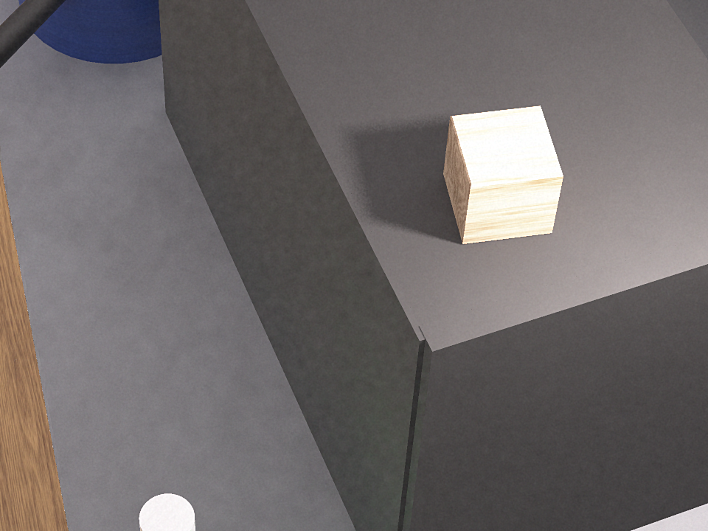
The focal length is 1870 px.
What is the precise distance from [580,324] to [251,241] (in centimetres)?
35.9

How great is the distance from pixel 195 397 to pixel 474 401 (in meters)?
0.334

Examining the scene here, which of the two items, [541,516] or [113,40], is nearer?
[541,516]

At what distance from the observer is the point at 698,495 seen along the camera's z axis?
1278mm

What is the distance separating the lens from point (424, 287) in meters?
1.016

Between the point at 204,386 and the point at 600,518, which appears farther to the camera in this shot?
the point at 204,386

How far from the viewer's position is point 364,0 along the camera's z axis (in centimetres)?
114.5

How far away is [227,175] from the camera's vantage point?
1336 millimetres

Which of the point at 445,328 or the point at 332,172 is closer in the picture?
the point at 445,328

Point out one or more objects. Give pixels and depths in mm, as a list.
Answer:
- block [502,174]: 999 mm

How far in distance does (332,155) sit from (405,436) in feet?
0.548

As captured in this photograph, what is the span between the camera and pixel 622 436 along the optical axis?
45.65 inches

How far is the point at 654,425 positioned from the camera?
1.165 meters

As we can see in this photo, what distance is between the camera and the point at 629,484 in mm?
1219

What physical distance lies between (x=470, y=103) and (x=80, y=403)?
0.397 m

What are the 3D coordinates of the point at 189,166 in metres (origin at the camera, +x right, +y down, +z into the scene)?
(-0.128, -0.078, 1.459)

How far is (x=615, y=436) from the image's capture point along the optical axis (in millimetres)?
1156

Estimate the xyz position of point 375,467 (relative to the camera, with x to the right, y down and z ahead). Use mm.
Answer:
(13, 127, 1168)
